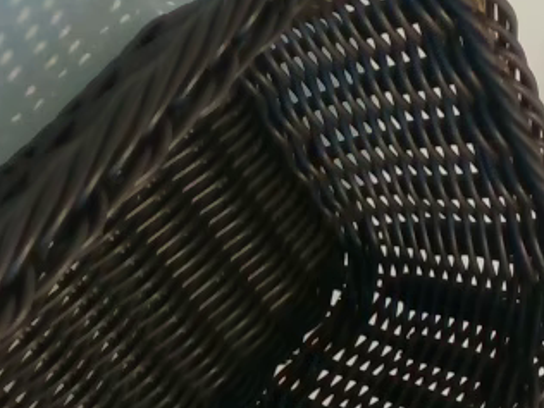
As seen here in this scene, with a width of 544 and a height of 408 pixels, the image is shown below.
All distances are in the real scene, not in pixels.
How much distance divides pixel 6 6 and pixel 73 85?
3.6cm

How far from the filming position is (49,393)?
32.4cm

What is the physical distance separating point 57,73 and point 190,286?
0.098m

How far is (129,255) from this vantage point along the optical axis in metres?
0.338

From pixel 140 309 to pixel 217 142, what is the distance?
7.3 cm

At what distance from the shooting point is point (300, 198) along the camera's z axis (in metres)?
0.390

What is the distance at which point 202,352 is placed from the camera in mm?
371

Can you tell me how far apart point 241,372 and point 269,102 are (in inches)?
4.63

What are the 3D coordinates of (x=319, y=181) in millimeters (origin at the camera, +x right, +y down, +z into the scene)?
(20, -10, 381)

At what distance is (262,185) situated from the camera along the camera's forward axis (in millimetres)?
376

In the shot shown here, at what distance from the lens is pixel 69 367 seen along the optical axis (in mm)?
329

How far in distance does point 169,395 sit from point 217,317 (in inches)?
1.47

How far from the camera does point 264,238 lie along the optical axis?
38.4 centimetres

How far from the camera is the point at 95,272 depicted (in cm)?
33.0

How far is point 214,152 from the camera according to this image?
1.173 feet

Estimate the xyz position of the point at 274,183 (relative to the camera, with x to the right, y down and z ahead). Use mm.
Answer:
(1, -9, 380)

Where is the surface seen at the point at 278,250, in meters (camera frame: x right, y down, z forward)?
(0.003, 0.020, 0.387)
